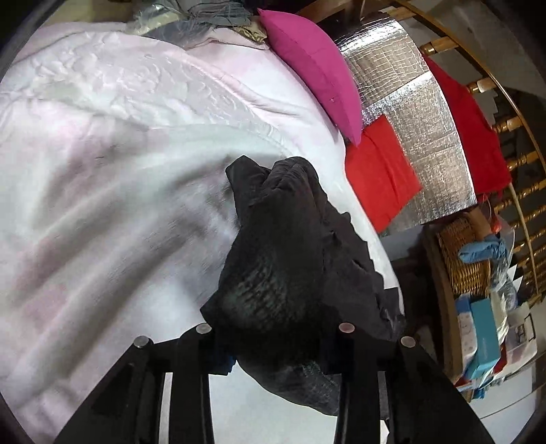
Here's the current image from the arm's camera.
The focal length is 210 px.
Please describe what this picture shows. The picture shows a black gripper holding a dark piece of fabric over a bed with a pale cover, with a magenta pillow, a silver reflective sheet and assorted household items in the background.
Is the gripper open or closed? The gripper appears to be closed on a bunch of dark fabric.
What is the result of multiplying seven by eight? Seven multiplied by eight is fifty-six.
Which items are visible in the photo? A pale bedcover, a dark bundle of fabric, a magenta pillow, red fabric, a silver reflective sheet, a woven basket, a wooden frame and a black gripper are visible.
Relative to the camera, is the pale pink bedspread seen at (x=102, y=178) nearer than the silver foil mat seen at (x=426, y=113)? Yes
